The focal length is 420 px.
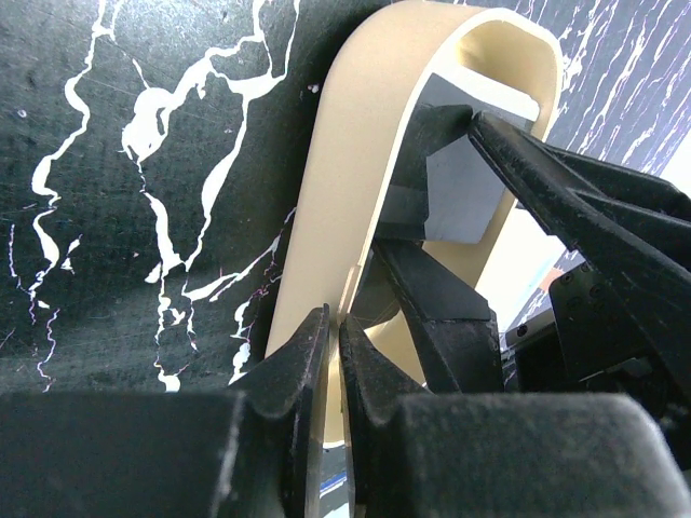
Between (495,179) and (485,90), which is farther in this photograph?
(495,179)

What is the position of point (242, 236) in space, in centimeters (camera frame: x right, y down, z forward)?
(-3.5, -0.9, 15.7)

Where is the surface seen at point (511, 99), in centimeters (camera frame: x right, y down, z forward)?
(6.6, -6.1, 15.9)

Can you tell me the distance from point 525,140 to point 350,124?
2.38 inches

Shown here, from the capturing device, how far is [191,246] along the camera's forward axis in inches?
5.66

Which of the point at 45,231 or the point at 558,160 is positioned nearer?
the point at 45,231

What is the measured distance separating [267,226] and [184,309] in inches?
1.71

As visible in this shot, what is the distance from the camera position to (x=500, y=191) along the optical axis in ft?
0.618

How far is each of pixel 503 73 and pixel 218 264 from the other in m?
0.135

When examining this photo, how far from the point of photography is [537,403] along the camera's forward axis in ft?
0.110

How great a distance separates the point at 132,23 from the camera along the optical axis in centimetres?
10.1

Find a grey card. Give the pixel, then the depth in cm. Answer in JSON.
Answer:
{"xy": [464, 194], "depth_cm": 17.7}

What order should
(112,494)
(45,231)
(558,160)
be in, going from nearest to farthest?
(112,494) < (45,231) < (558,160)

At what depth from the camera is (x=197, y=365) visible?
0.175 m

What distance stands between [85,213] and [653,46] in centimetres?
42.9

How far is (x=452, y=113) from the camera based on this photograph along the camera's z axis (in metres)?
0.142

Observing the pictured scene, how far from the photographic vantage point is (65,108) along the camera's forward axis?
0.330 feet

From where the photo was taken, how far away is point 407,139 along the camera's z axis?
0.140 metres
